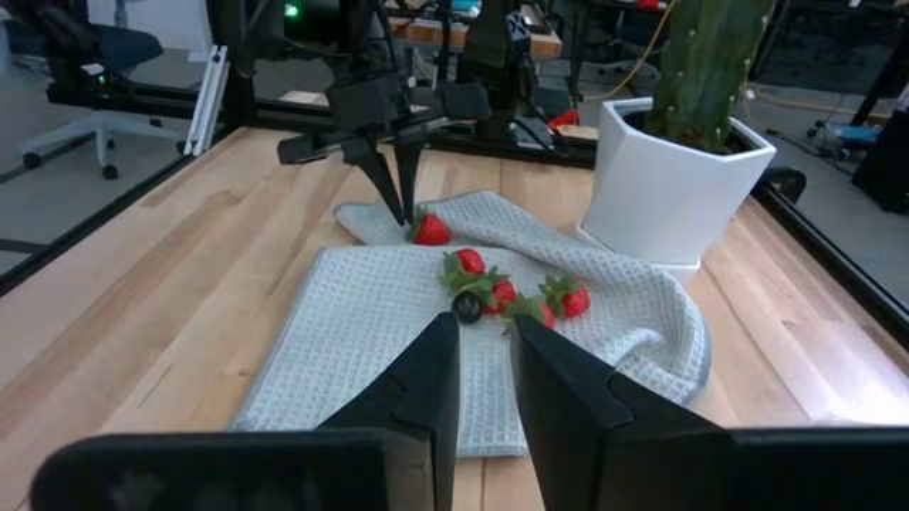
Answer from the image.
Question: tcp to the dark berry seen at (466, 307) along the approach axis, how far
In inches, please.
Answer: 8.8 in

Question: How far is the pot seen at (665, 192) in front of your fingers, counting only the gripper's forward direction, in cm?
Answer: 26.9 cm

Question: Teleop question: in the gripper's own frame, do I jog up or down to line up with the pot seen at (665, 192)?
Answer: Down

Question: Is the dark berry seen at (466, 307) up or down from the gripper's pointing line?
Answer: Down

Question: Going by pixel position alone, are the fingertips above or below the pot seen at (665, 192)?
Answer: Below

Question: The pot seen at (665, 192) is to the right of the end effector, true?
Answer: Yes

